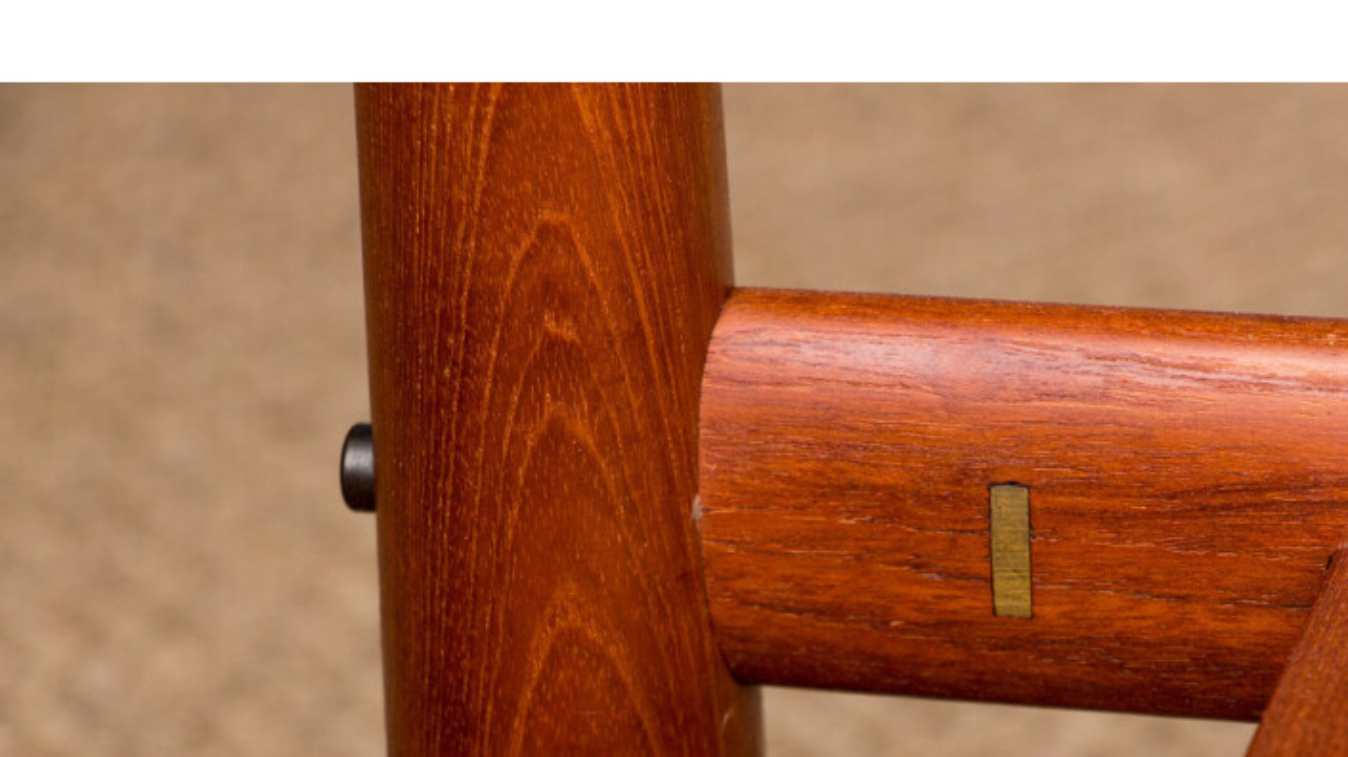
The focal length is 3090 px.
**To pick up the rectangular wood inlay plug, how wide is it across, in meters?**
0.004 meters

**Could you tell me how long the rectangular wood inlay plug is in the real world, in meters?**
0.014 meters

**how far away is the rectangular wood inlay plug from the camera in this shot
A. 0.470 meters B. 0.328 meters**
B.

